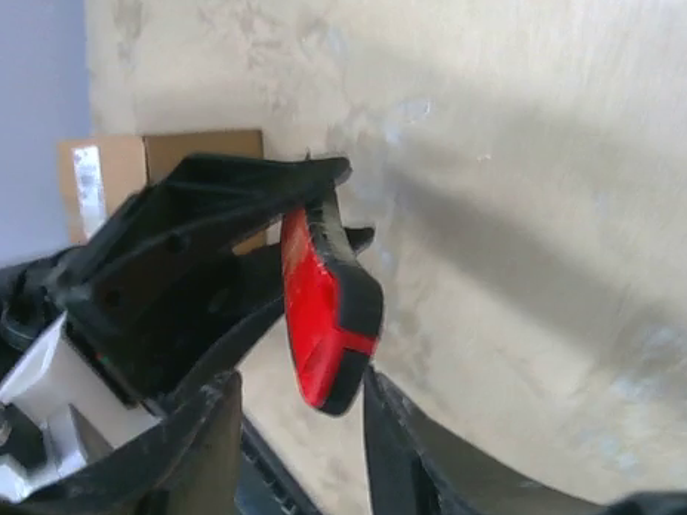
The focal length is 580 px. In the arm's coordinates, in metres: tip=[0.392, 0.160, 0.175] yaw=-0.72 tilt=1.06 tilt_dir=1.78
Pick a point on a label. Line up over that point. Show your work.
Label: pixel (91, 191)
Spot straight below the gripper: (625, 281)
Error right in the picture ~ -0.408 m
Error up in the picture ~ 0.001 m
Picture right, in the arm's axes = (cos(yaw), sin(yaw)) = (cos(-0.72), sin(-0.72)) = (0.752, -0.659)
Picture up, in the arm's axes = (-sin(yaw), cos(yaw)) = (0.659, 0.752)
Move = error right * picture right + error up * picture up = -0.408 * (0.752, -0.659) + 0.001 * (0.659, 0.752) = (-0.306, 0.270) m
Goal = tip + move = (0.392, 0.160) + (-0.306, 0.270) = (0.086, 0.430) m
Length of the move = sqrt((-0.306)**2 + 0.270**2) = 0.408 m
Lined up before moving (within 0.02 m)? 0.408 >= 0.02, so no
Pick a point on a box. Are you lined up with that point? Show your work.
Box: pixel (107, 167)
Spot straight below the gripper: (625, 281)
Error right in the picture ~ -0.356 m
Error up in the picture ~ 0.025 m
Picture right, in the arm's axes = (cos(yaw), sin(yaw)) = (cos(-0.72), sin(-0.72)) = (0.752, -0.659)
Picture up, in the arm's axes = (-sin(yaw), cos(yaw)) = (0.659, 0.752)
Move = error right * picture right + error up * picture up = -0.356 * (0.752, -0.659) + 0.025 * (0.659, 0.752) = (-0.251, 0.253) m
Goal = tip + move = (0.392, 0.160) + (-0.251, 0.253) = (0.141, 0.413) m
Length of the move = sqrt((-0.251)**2 + 0.253**2) = 0.356 m
Lined up (within 0.02 m)? 0.356 >= 0.02, so no
